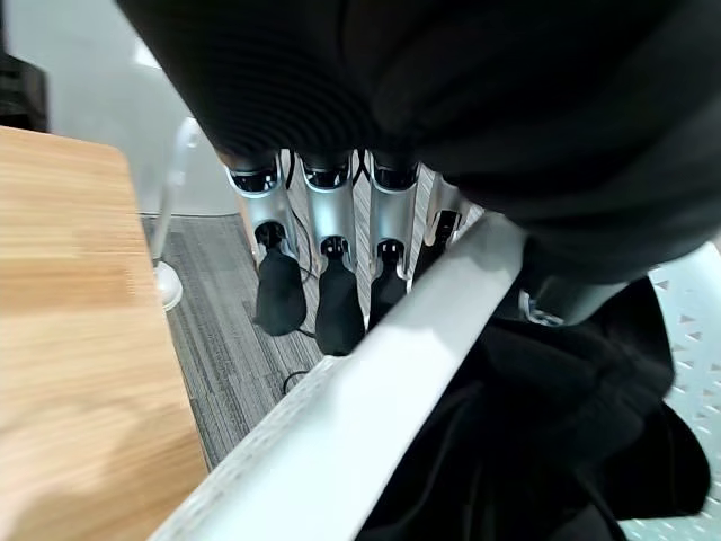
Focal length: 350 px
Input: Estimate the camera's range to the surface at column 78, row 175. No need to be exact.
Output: It's 31 centimetres away.
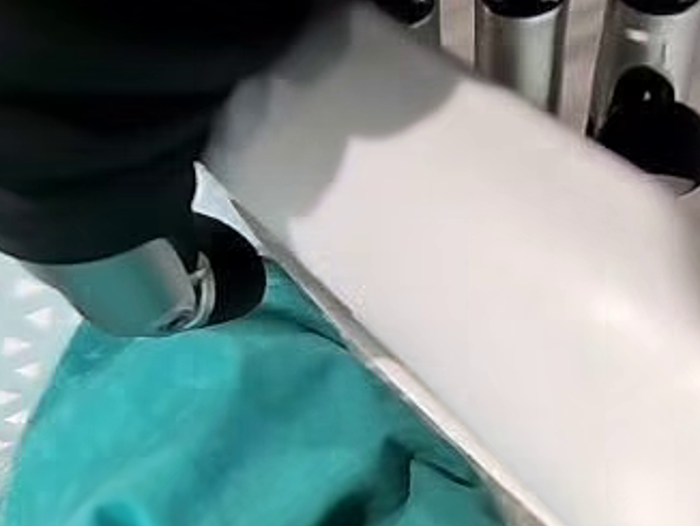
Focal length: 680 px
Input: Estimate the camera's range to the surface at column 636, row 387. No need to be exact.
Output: It's 6 centimetres away.
